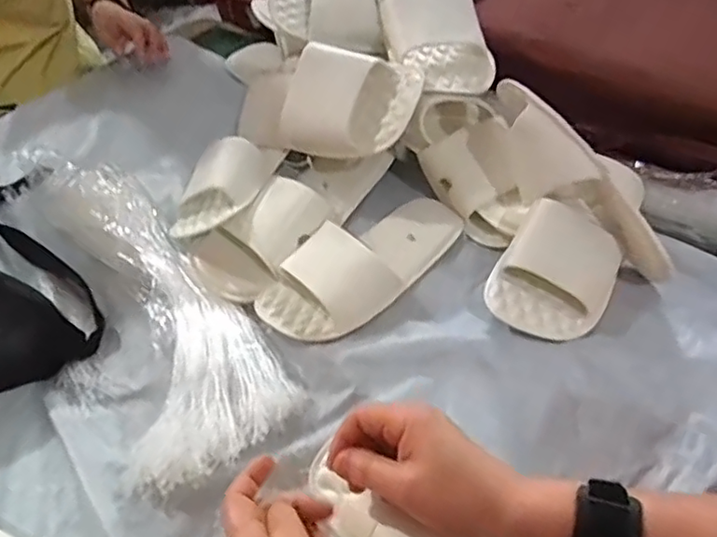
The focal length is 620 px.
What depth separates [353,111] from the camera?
2.210ft

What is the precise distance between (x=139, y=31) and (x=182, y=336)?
0.568m

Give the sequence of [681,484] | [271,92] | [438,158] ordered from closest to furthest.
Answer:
[681,484] < [438,158] < [271,92]

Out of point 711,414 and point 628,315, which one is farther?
point 628,315

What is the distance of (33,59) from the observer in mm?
1017

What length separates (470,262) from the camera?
625 mm

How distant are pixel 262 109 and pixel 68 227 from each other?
0.863ft

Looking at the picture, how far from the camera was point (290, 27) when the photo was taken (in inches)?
28.10

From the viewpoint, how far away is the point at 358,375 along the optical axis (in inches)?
21.29

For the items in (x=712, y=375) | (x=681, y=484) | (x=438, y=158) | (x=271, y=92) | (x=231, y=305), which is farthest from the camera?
(x=271, y=92)

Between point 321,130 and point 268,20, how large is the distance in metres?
0.192

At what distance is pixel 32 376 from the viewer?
1.887 feet

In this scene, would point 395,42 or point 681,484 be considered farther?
point 395,42

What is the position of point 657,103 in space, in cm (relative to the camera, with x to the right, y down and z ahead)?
(30.4, -16.7, 62.9)

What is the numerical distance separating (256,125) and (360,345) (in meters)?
0.339

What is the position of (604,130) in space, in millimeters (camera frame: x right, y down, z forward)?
(271, -151, 682)

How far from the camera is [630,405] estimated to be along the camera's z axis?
506 millimetres

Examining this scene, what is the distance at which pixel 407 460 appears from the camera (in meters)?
0.386

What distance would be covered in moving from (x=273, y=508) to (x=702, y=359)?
377 mm

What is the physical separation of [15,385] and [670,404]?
1.895ft

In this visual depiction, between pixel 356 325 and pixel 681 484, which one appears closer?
pixel 681 484

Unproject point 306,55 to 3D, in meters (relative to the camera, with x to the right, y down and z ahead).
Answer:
(-0.055, -0.227, 0.659)

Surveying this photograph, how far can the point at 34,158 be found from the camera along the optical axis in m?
0.716
